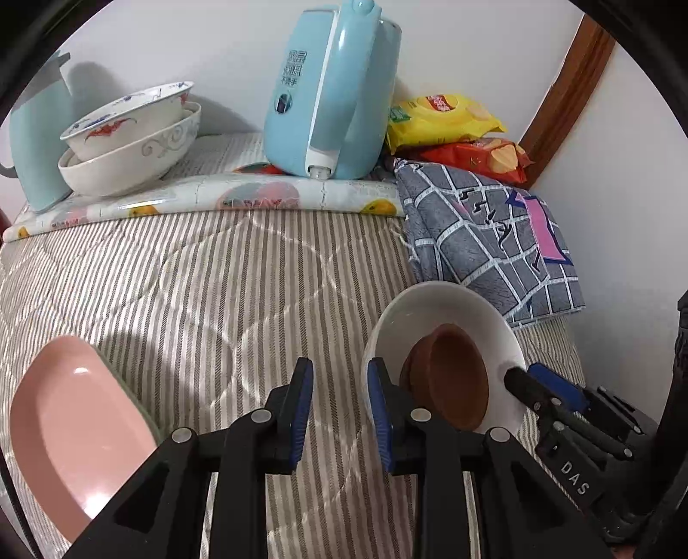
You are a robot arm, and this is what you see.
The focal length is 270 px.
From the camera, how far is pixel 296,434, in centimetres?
7.4 centimetres.
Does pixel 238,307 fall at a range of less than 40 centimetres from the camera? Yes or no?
Yes.
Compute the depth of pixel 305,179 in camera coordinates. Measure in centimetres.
23.7 centimetres.
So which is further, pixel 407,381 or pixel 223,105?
Pixel 223,105.
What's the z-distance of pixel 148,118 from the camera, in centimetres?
15.9 centimetres.
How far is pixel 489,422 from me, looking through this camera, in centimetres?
14.6 centimetres.
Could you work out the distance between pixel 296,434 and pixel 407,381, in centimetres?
8.9 centimetres.
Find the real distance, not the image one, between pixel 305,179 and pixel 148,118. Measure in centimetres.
18.0 centimetres.
